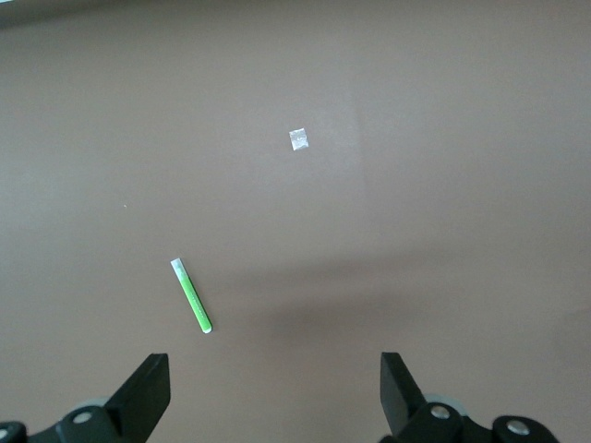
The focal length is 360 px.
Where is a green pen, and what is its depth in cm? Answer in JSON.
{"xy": [191, 295], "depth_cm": 58.2}
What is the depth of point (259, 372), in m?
0.596
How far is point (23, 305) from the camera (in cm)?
61.7
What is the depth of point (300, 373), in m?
0.590
